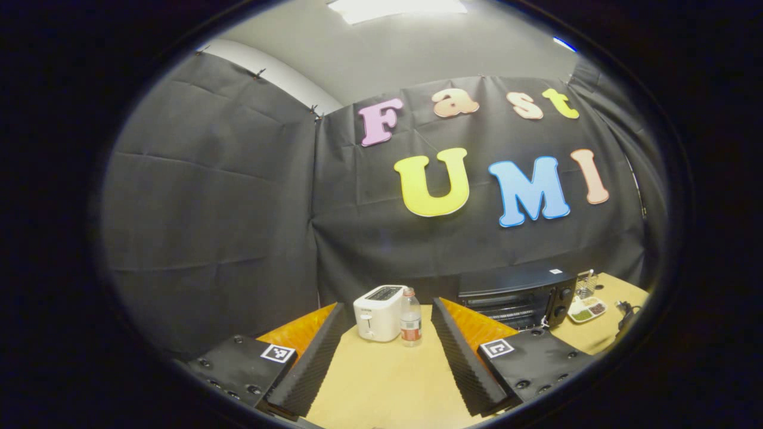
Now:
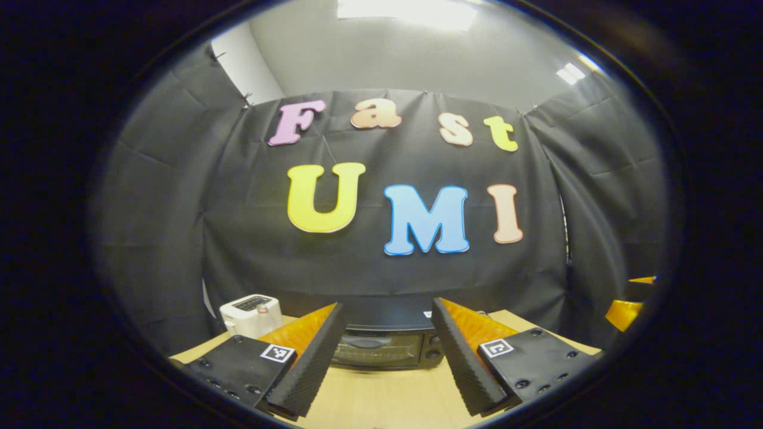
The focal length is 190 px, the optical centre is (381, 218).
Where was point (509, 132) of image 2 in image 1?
[566, 101]
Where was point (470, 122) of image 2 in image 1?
[533, 97]
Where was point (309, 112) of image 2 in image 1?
[390, 110]
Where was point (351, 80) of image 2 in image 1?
[402, 79]
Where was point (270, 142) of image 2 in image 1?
[364, 143]
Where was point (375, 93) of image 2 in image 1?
[441, 85]
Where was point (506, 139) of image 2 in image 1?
[567, 107]
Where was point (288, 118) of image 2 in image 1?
[371, 119]
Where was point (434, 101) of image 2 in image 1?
[495, 83]
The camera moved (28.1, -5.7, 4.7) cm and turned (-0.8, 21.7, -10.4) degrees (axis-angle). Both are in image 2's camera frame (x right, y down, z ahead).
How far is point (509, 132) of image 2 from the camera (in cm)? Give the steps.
Match in image 1: (566, 101)
Lens distortion: too large to triangulate
Depth ≈ 92.7 cm
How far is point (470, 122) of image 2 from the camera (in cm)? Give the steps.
Match in image 1: (533, 97)
Lens distortion: too large to triangulate
Depth ≈ 94.6 cm
